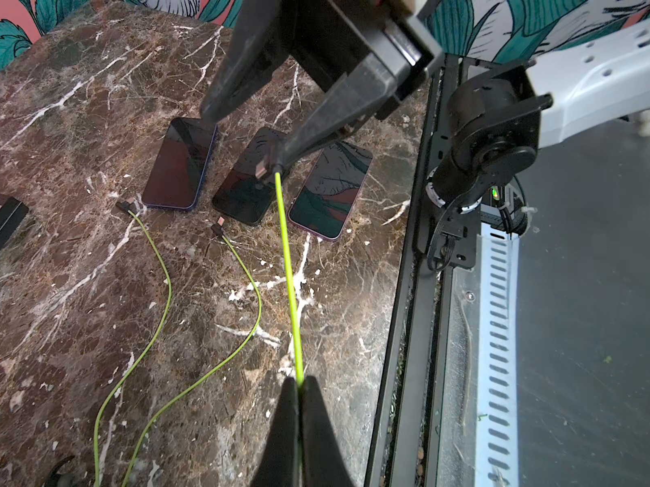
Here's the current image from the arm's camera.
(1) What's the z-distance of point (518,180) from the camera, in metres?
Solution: The range from the camera to point (518,180) is 0.413 metres.
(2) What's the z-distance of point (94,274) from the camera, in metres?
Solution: The range from the camera to point (94,274) is 0.294 metres.
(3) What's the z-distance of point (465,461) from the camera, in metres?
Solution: The range from the camera to point (465,461) is 0.267 metres.
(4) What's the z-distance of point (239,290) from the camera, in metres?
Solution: The range from the camera to point (239,290) is 0.307 metres.
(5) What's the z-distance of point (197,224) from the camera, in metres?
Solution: The range from the camera to point (197,224) is 0.335 metres.
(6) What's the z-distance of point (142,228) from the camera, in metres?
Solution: The range from the camera to point (142,228) is 0.323 metres.
